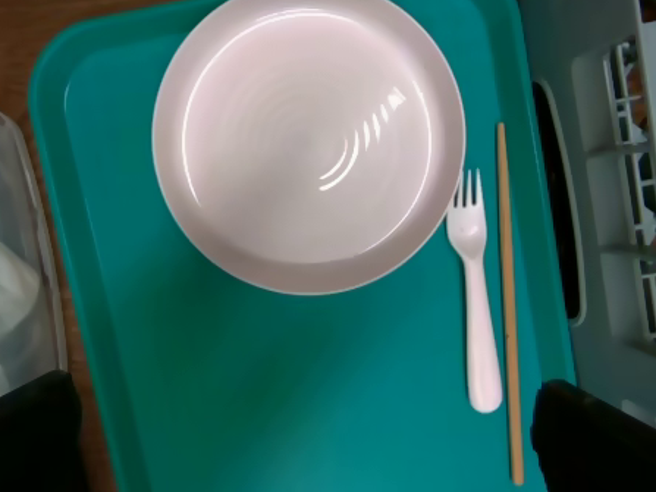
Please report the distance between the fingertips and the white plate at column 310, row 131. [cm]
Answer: 22.3 cm
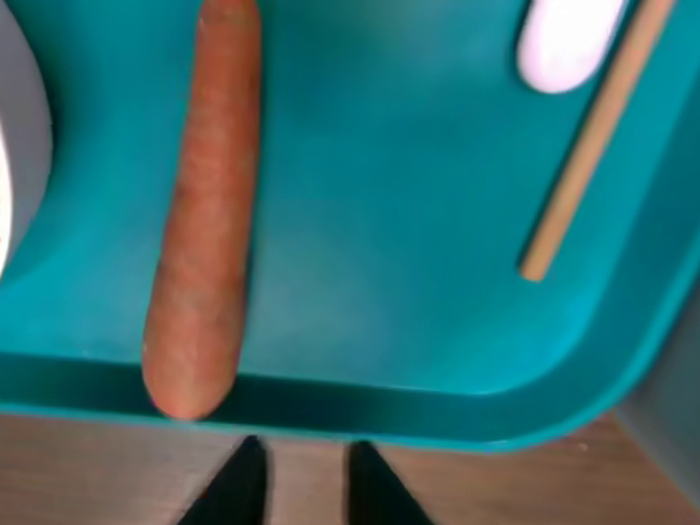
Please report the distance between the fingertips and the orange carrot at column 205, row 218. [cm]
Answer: 6.7 cm
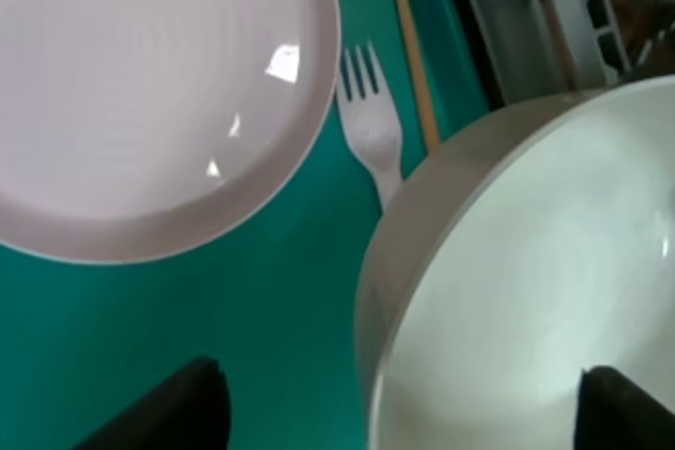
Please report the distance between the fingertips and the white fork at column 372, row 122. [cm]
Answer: 20.9 cm
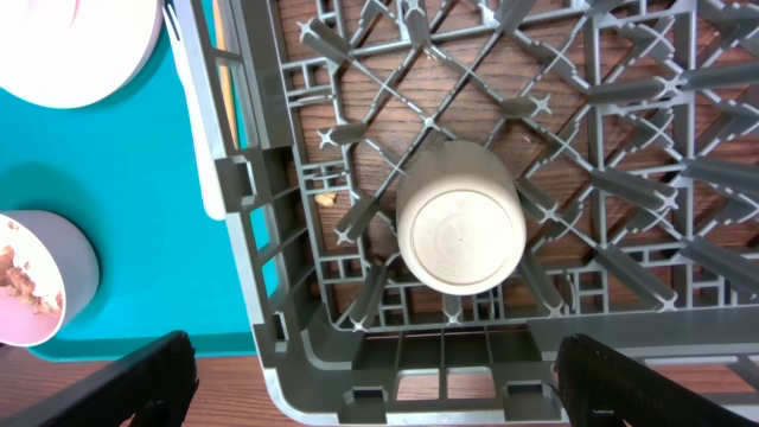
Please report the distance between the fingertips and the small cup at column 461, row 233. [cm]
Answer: 8.8 cm
